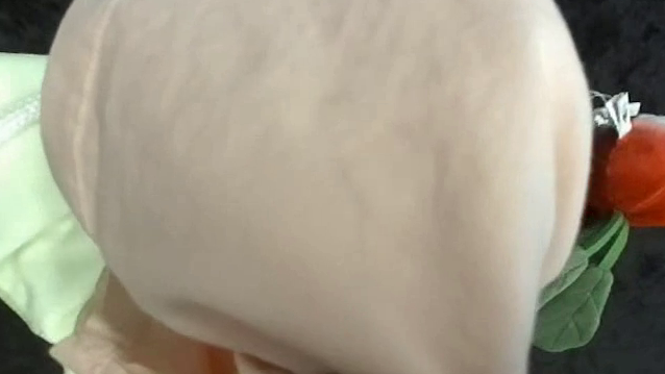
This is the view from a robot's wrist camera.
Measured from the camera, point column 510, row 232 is 5.1 inches away.
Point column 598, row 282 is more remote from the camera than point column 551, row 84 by 16.5 inches.
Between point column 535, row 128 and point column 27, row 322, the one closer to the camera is point column 535, row 128.
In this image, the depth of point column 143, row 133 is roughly 5.6 inches.
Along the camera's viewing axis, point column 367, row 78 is 5.3 inches out.
